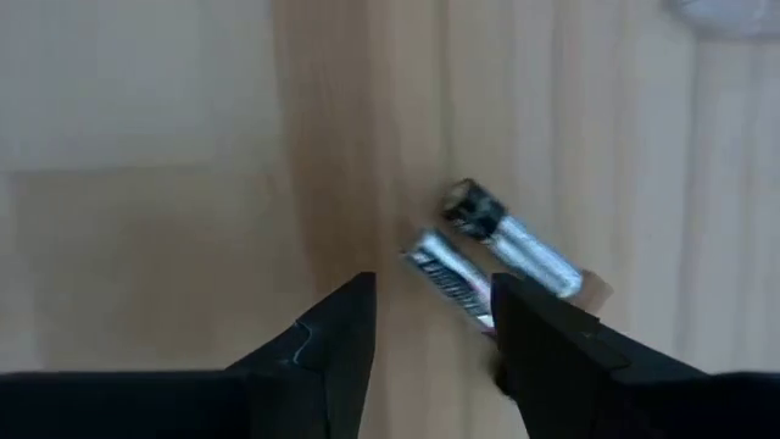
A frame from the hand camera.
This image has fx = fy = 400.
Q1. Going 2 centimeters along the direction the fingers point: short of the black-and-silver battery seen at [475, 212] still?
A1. No

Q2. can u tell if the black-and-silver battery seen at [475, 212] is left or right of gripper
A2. Right

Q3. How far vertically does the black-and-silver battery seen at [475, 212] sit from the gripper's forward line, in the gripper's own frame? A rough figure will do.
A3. Up: 2 centimeters

